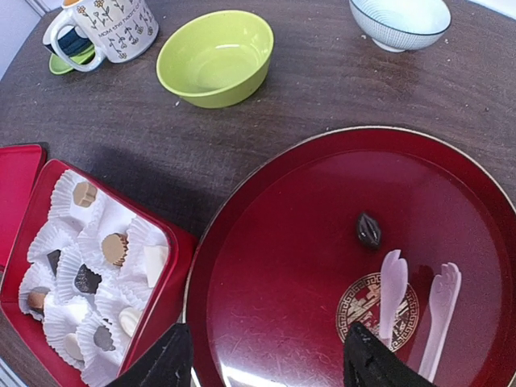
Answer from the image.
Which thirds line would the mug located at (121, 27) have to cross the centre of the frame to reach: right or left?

right

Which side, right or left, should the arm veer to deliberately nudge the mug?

left

